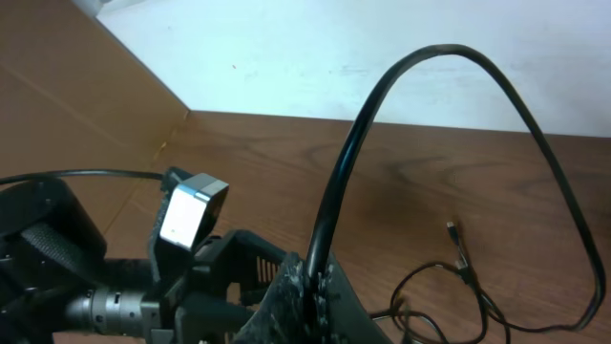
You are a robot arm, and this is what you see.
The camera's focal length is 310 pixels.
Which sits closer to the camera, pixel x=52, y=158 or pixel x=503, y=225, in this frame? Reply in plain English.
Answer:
Pixel x=503, y=225.
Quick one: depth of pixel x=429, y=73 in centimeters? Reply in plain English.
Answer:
That's 49.3cm.
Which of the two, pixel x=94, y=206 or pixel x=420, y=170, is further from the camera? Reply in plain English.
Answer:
The farther one is pixel x=94, y=206.
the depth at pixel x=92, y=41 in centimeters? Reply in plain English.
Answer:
Its depth is about 80.1cm.
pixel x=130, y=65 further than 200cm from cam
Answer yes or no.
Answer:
no
